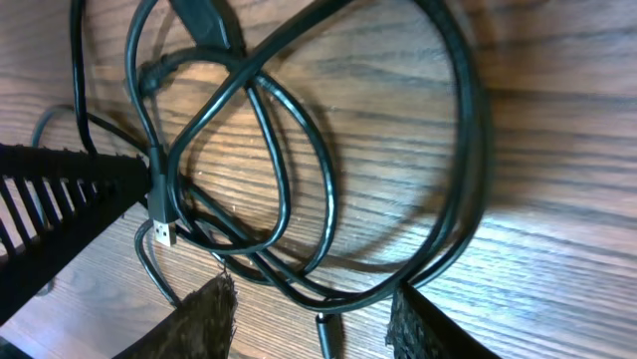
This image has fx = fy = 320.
[INFO] the small connector seen at (164, 233) left-right relation to gripper: left
[INFO] fingers to the small connector seen at (164, 233) forward along the gripper's axis (centimeters): 6.2
